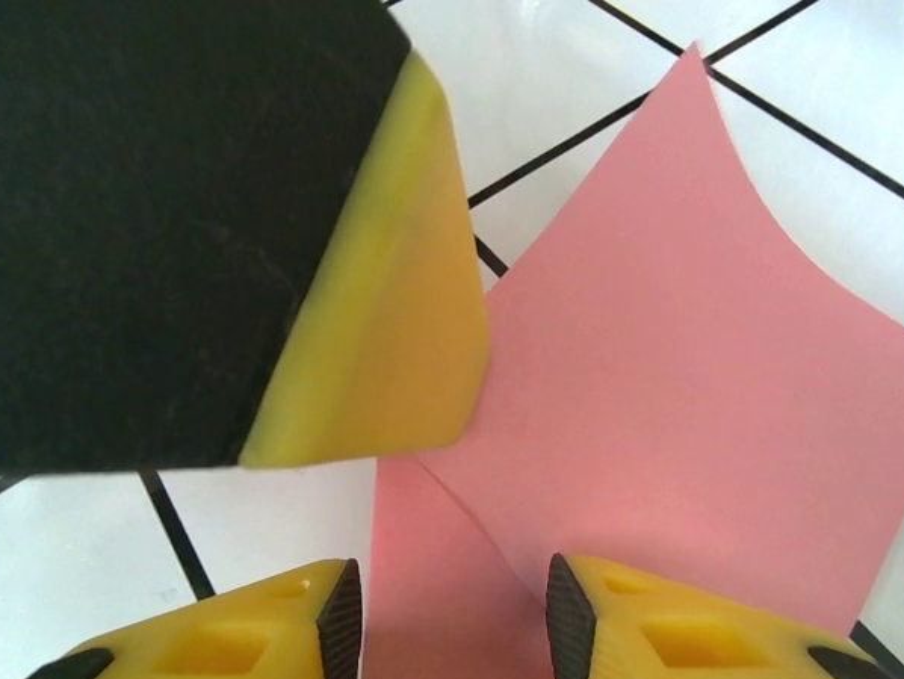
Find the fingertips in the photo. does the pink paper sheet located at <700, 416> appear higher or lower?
higher
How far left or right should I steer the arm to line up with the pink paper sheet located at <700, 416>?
right by 5.6 cm
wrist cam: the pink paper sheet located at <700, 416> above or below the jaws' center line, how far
up by 0.3 cm
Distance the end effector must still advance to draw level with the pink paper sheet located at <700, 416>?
4.8 cm
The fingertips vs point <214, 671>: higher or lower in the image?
higher
